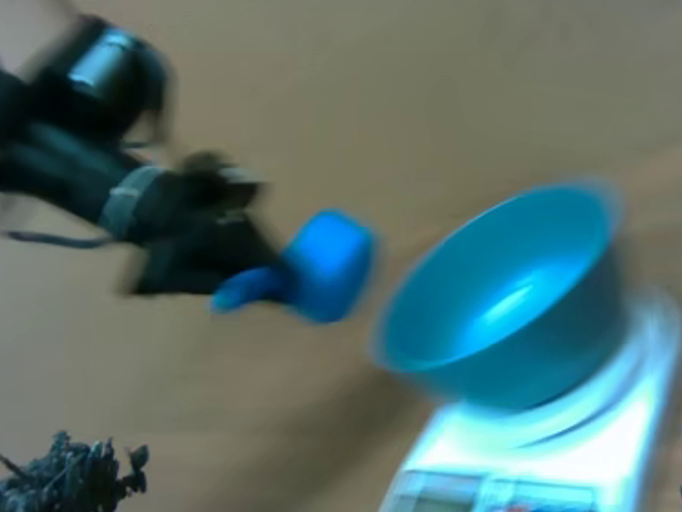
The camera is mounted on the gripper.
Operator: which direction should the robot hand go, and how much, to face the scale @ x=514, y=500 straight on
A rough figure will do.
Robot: 56 millimetres to the right and 180 millimetres down in the end effector's frame.
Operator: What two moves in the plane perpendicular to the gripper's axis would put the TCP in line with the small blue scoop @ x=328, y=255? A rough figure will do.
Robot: The sideways and vertical offset from the gripper's axis to the small blue scoop @ x=328, y=255 is 60 millimetres to the left and 103 millimetres down.
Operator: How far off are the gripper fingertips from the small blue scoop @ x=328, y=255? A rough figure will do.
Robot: roughly 339 millimetres
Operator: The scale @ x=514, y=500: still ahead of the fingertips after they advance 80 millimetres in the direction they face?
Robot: yes
